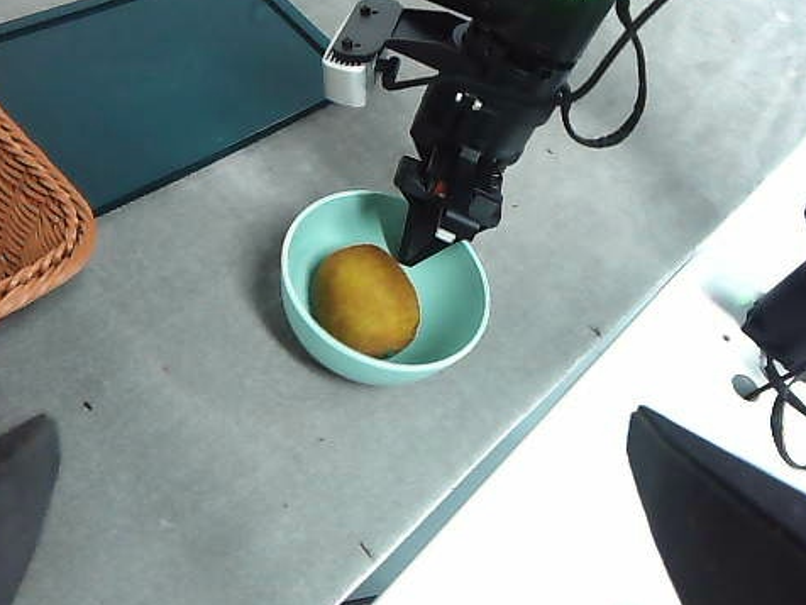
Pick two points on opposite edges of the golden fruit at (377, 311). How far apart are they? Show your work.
Physical span ≈ 6.9 cm
Edges: (324, 258), (409, 343)
Apparent span = √((409 − 324)² + (343 − 258)²) = 120 px
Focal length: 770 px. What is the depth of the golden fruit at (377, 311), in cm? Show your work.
Distance = focal length × physical span / apparent span = 770 × 6.9 / 120 = 44.3 cm
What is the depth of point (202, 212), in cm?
48.4
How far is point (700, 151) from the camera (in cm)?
66.2
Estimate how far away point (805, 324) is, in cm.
50.2
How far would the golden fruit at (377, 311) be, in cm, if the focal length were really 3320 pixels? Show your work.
Distance = focal length × physical span / apparent span = 3320 × 6.9 / 120 = 190.9 cm
